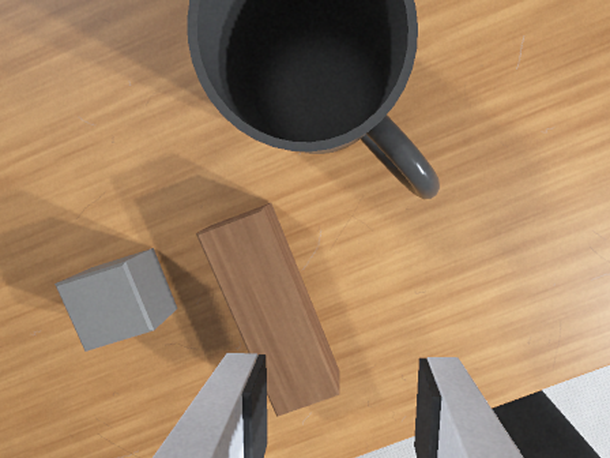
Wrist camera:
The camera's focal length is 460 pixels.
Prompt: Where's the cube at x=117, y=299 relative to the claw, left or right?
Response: left

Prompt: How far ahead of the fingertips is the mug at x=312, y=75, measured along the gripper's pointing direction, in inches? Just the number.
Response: 5

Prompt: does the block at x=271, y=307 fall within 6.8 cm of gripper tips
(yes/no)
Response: No

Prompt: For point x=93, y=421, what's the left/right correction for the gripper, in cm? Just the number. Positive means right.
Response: -14

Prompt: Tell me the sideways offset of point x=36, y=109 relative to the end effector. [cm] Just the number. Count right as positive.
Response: -15

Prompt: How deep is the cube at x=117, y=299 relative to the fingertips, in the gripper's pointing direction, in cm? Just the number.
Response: 11

